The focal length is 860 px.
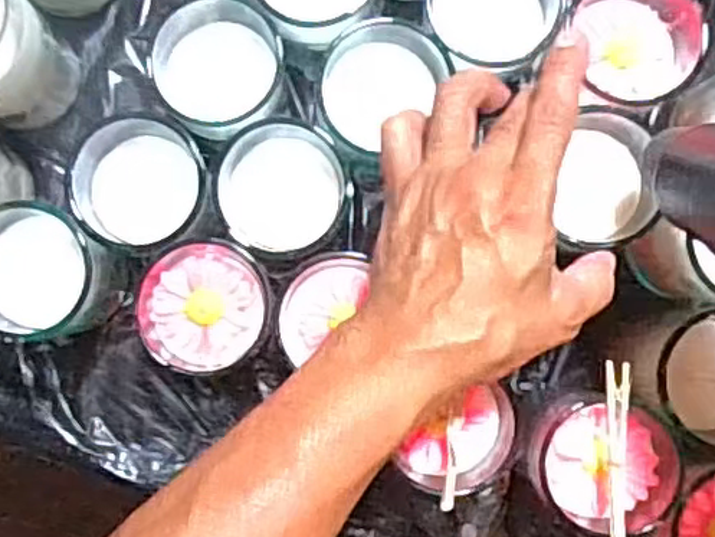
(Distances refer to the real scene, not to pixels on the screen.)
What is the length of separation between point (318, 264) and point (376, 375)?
0.09 metres

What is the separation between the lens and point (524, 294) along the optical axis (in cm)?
37.1

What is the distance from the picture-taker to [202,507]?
336mm

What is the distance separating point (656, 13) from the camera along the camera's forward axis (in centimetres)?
47.3

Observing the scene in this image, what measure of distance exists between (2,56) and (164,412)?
226 millimetres

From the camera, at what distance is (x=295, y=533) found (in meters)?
0.34

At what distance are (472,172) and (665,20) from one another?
173mm

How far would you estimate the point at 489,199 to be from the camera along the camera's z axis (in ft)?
1.21

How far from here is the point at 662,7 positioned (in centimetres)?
47.1

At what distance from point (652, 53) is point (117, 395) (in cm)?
36.2

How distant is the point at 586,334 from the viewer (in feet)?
1.75

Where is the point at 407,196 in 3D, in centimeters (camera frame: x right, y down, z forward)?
(2.2, -3.3, 39.5)

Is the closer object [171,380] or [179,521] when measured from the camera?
[179,521]

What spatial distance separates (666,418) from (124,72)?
36.8cm

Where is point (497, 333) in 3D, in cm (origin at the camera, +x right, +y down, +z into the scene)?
(5.9, 2.8, 37.0)

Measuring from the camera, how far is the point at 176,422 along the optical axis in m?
0.52

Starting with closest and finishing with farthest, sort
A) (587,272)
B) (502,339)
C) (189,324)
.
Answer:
(502,339)
(587,272)
(189,324)

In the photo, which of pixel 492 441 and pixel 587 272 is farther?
pixel 492 441

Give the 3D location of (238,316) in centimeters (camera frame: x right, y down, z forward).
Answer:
(-6.5, 2.6, 46.2)

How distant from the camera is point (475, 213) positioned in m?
0.37

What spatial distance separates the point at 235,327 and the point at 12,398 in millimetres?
163

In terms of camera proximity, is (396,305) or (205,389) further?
(205,389)

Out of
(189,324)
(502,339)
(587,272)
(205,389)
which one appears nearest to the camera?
(502,339)
